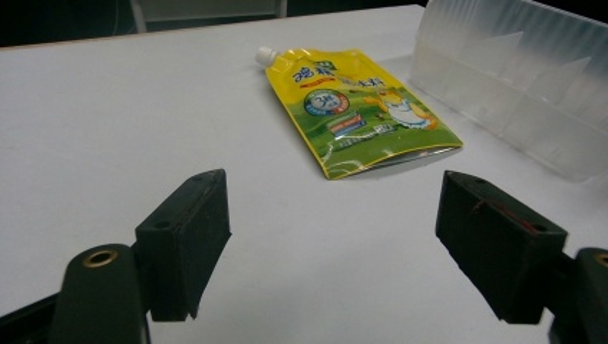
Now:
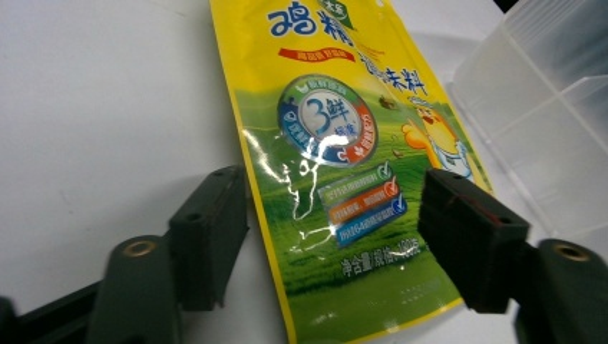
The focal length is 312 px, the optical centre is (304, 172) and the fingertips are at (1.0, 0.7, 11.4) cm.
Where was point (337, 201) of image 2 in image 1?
[332, 126]
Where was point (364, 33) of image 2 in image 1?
[344, 69]
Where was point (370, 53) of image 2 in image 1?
[347, 77]
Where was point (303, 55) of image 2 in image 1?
[310, 84]
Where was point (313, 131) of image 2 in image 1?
[319, 107]
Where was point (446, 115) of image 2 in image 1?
[398, 91]
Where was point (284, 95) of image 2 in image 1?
[305, 100]
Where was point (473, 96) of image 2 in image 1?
[421, 80]
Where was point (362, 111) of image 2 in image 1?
[340, 96]
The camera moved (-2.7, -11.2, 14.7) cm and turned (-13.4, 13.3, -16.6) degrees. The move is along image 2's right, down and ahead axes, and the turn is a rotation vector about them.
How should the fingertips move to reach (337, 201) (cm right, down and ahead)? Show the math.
Same point in image 1: (332, 126)
Lens distortion: small
With the camera's turn undone = (332, 126) rotated by (13.4, -13.3, 16.6) degrees = (283, 48)
Parallax in y = 48 - 201 = -153 px
Pixels from centre = 48 - 172 = -124 px
Depth = (focal length * move down - pixels from centre * move ahead) / parallax = (312 * (-11.2) - (-124) * 14.7) / (-153) = (-3494.4 - (-1822.8)) / (-153) = -1671.6 / (-153) = 10.9 cm
Right of the camera = (x - centre x) * depth / focal length = (337 - 304) * 10.9 / 312 = 1.2 cm
Down from the camera = (y - centre y) * depth / focal length = (201 - 172) * 10.9 / 312 = 1.0 cm
From the fingertips = (right, down, depth) - fingertips = (1.2, 1.0, 10.9) - (1.0, 0.7, 11.4) = (0.2, 0.3, -0.5) cm
Between the fingers? yes
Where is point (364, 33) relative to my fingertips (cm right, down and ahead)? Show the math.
Same point in image 1: (344, 69)
Lens distortion: small
With the camera's turn undone = (344, 69) rotated by (13.4, -13.3, 16.6) degrees = (314, -10)
Parallax in x = 314 - 364 = -50 px
Pixels from centre = 314 - 304 = 10 px
Depth = (focal length * move right - pixels from centre * move ahead) / parallax = (312 * (-2.7) - 10 * 14.7) / (-50) = (-842.4 - 147) / (-50) = -989.4 / (-50) = 19.8 cm
Right of the camera = (x - centre x) * depth / focal length = (364 - 304) * 19.8 / 312 = 3.8 cm
Down from the camera = (y - centre y) * depth / focal length = (33 - 172) * 19.8 / 312 = -8.8 cm
From the fingertips = (right, down, depth) - fingertips = (3.8, -8.8, 19.8) - (1.0, 0.7, 11.4) = (2.8, -9.5, 8.4) cm
Between the fingers? no
